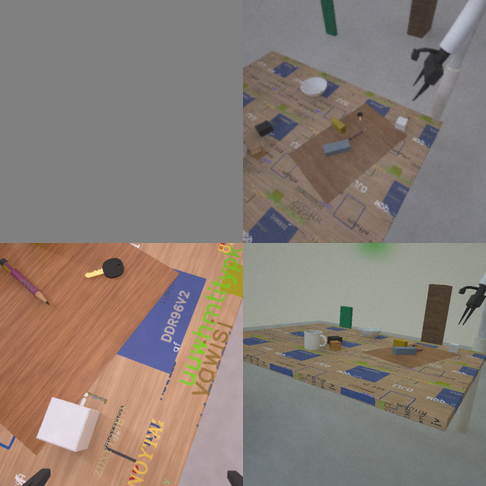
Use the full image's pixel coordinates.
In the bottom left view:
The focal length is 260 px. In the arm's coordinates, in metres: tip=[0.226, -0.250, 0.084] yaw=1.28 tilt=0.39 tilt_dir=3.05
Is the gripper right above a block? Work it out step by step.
Block: pixel (68, 425)
Where the gripper would land: (150, 451)
Gap right in the picture ~ -0.079 m
Gap up in the picture ~ 0.027 m
Picture right, in the arm's axes = (cos(yaw), sin(yaw)) = (cos(1.28), sin(1.28)) = (0.287, 0.958)
Picture up, in the arm's axes = (-sin(yaw), cos(yaw)) = (-0.958, 0.287)
Move = gap right * picture right + gap up * picture up = -0.079 * (0.287, 0.958) + 0.027 * (-0.958, 0.287) = (-0.049, -0.068) m
New position = tip + move = (0.226, -0.250) + (-0.049, -0.068) = (0.177, -0.318) m
Distance to move = sqrt((-0.049)**2 + (-0.068)**2) = 0.084 m
Lined up (within 0.02 m)? 0.084 >= 0.02, so no
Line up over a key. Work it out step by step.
Key: pixel (108, 269)
Where the gripper would land: (150, 451)
Gap right in the picture ~ -0.056 m
Gap up in the picture ~ 0.228 m
Picture right, in the arm's axes = (cos(yaw), sin(yaw)) = (cos(1.28), sin(1.28)) = (0.287, 0.958)
Picture up, in the arm's axes = (-sin(yaw), cos(yaw)) = (-0.958, 0.287)
Move = gap right * picture right + gap up * picture up = -0.056 * (0.287, 0.958) + 0.228 * (-0.958, 0.287) = (-0.234, 0.012) m
New position = tip + move = (0.226, -0.250) + (-0.234, 0.012) = (-0.008, -0.238) m
Distance to move = sqrt((-0.234)**2 + 0.012**2) = 0.234 m
Lined up already (within 0.02 m)? 0.234 >= 0.02, so no
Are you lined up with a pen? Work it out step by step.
Pen: pixel (22, 280)
Where the gripper would land: (150, 451)
Gap right in the picture ~ -0.168 m
Gap up in the picture ~ 0.212 m
Picture right, in the arm's axes = (cos(yaw), sin(yaw)) = (cos(1.28), sin(1.28)) = (0.287, 0.958)
Picture up, in the arm's axes = (-sin(yaw), cos(yaw)) = (-0.958, 0.287)
Move = gap right * picture right + gap up * picture up = -0.168 * (0.287, 0.958) + 0.212 * (-0.958, 0.287) = (-0.251, -0.100) m
New position = tip + move = (0.226, -0.250) + (-0.251, -0.100) = (-0.025, -0.350) m
Distance to move = sqrt((-0.251)**2 + (-0.100)**2) = 0.270 m
Lined up (within 0.02 m)? 0.270 >= 0.02, so no
